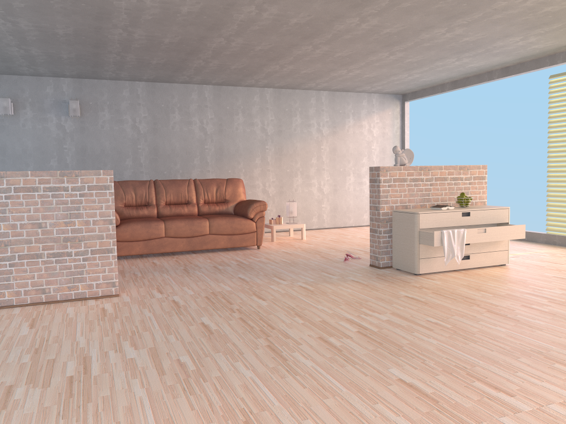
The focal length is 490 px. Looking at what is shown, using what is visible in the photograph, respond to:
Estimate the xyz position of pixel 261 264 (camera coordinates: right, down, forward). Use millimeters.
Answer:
(-242, 586, 5443)

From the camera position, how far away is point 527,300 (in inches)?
147

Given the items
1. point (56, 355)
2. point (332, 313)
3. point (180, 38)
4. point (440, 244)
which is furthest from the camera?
point (180, 38)

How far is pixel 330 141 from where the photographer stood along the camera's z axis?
28.9ft

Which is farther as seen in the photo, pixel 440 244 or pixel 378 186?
pixel 378 186

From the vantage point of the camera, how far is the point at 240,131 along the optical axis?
8180 mm

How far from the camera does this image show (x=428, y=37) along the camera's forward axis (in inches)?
212

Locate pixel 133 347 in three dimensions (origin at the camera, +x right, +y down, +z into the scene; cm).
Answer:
(-87, 79, 286)

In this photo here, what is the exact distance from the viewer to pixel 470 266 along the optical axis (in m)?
4.91

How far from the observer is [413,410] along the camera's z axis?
2030mm

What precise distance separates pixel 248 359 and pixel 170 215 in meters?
4.33

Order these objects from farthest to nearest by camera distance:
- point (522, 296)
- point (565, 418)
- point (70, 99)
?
point (70, 99)
point (522, 296)
point (565, 418)

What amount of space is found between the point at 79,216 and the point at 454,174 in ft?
12.5

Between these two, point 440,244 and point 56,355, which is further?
point 440,244

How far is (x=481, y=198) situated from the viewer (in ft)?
18.0

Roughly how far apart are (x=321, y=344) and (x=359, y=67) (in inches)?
194

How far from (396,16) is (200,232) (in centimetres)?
340

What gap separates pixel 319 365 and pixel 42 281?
2495 mm

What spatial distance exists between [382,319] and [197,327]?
4.05 feet

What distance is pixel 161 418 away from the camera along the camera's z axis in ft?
6.58

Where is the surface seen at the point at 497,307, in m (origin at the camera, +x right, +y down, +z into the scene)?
(1.54, 0.69, 3.53)

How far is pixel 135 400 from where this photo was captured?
217 centimetres

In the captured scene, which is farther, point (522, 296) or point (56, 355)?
point (522, 296)
